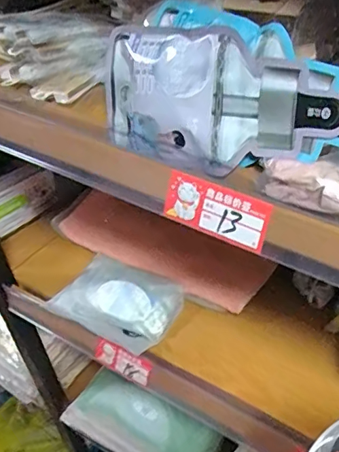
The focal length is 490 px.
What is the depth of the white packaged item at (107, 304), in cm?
67.7
